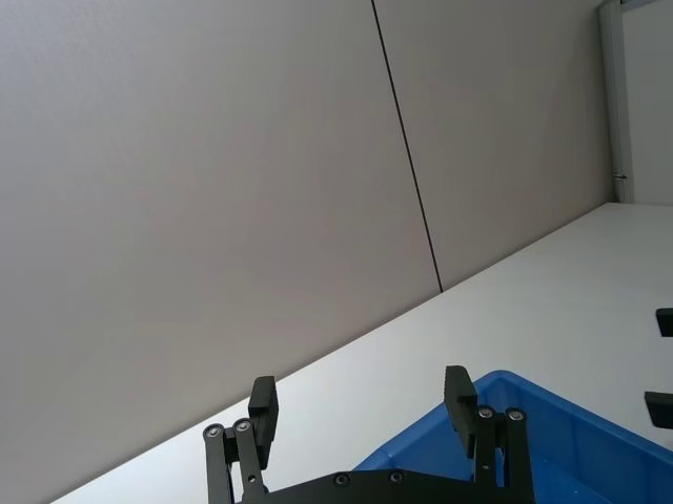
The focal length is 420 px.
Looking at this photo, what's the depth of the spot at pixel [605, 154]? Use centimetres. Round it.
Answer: 74 centimetres from the camera.
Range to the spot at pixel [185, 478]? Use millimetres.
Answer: The camera is 407 millimetres from the spot at pixel [185, 478].
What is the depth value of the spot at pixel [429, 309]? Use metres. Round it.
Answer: I'd say 0.59 metres.
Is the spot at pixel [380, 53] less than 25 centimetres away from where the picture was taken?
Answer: no
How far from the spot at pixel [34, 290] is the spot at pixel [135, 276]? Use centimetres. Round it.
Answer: About 9 centimetres apart.
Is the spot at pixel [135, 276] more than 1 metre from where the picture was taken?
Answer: no
